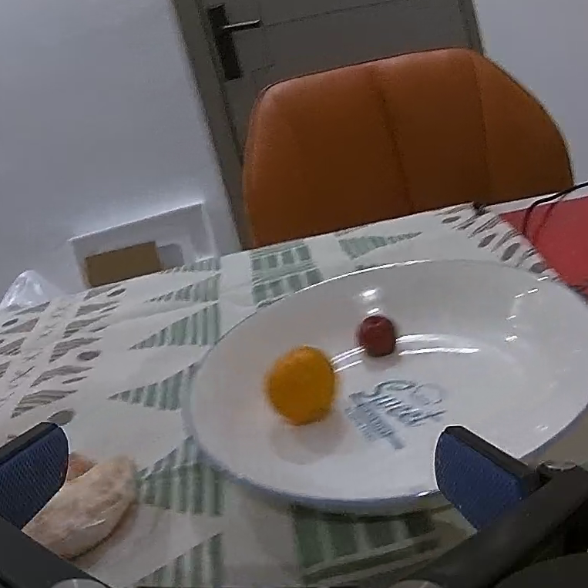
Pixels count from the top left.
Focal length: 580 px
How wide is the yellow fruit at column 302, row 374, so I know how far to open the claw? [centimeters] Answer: 3 centimeters
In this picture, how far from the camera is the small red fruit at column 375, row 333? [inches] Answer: 13 inches
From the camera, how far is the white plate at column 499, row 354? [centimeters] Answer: 29 centimeters
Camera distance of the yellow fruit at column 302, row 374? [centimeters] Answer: 27 centimeters
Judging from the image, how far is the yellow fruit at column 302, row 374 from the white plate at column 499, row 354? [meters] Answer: 0.11 meters
